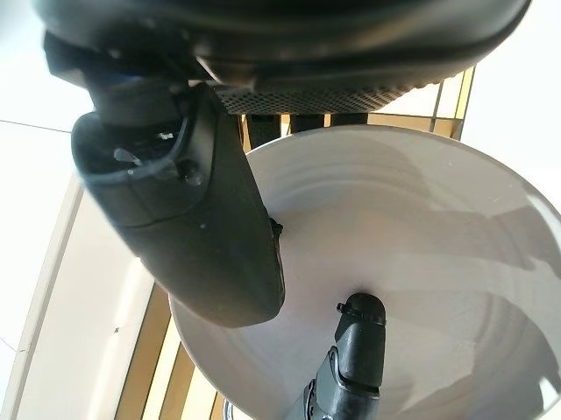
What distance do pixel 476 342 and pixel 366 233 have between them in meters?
0.07

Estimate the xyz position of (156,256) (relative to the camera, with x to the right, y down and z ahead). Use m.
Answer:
(-0.030, 0.009, 0.065)

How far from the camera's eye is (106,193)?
0.173ft

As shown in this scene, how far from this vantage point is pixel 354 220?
0.389 ft

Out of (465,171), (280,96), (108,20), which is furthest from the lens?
(465,171)

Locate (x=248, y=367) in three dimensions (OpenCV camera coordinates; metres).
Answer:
(-0.016, 0.078, 0.141)

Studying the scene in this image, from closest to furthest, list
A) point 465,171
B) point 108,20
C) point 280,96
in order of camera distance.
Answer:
point 108,20 < point 280,96 < point 465,171

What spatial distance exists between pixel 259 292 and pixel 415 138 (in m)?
0.08

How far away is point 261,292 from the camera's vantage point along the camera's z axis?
0.263 ft

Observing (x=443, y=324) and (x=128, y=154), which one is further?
(x=443, y=324)

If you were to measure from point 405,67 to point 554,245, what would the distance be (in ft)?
0.31

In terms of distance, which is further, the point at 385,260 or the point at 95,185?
the point at 385,260

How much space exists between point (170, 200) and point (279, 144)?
5.9 cm

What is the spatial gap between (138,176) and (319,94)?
1.79 inches

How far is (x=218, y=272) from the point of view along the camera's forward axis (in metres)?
0.07

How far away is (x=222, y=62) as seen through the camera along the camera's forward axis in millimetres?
49

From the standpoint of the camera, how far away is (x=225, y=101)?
72 millimetres

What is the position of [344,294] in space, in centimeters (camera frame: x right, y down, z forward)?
(3.1, 3.6, 12.7)

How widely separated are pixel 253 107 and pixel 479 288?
0.394 ft

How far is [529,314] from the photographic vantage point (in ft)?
0.35

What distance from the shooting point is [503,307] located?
4.42 inches

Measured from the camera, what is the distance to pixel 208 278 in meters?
0.07

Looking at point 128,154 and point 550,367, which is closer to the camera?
point 128,154
